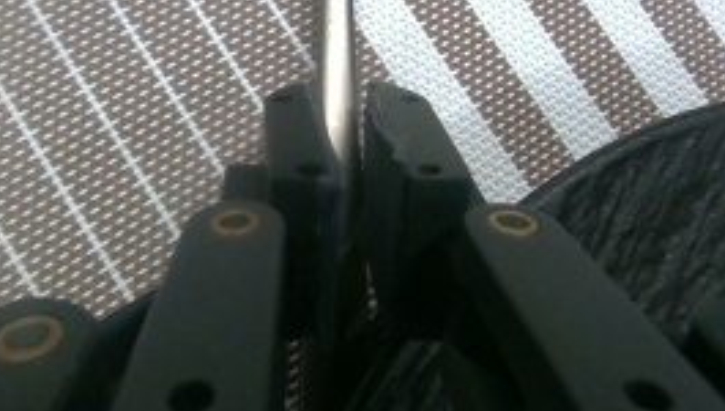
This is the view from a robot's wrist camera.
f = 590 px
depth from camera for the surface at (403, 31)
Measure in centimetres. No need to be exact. 12 centimetres
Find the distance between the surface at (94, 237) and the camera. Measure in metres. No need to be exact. 0.10 metres
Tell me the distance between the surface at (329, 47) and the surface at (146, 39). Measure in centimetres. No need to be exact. 3 centimetres
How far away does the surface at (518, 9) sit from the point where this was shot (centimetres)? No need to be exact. 12 centimetres
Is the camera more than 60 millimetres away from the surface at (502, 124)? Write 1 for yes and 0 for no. 1
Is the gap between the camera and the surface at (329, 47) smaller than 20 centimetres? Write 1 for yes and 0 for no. 1
